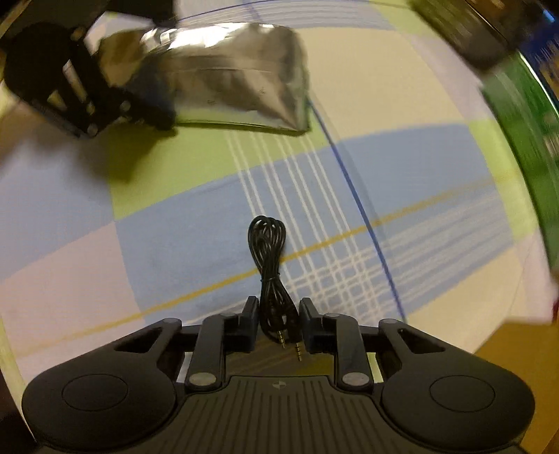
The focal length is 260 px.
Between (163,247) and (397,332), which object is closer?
(397,332)

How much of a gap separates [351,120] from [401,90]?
0.08m

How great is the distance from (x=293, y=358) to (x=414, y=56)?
0.35 metres

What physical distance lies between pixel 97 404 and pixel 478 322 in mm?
278

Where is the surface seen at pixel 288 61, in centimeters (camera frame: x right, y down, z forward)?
(1.0, -14.2, 17.2)

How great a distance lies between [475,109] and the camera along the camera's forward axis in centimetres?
22.4

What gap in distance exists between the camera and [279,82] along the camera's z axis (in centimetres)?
17.2

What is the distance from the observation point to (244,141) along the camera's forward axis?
18.5 centimetres

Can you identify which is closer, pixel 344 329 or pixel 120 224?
pixel 344 329

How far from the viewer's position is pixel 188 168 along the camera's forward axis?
0.582 feet

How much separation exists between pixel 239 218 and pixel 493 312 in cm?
25.9

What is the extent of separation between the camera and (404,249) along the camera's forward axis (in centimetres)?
18.6

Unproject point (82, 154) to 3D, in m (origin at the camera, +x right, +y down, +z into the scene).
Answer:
(-0.166, -0.074, 0.169)

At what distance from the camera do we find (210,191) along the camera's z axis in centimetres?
17.7

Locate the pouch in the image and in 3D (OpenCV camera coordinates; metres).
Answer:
(237, 77), at (-0.029, -0.123, 0.166)

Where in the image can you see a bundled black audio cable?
(269, 265)

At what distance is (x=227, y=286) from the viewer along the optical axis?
0.17m

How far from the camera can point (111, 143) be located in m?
0.17

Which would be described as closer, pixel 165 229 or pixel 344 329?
pixel 344 329
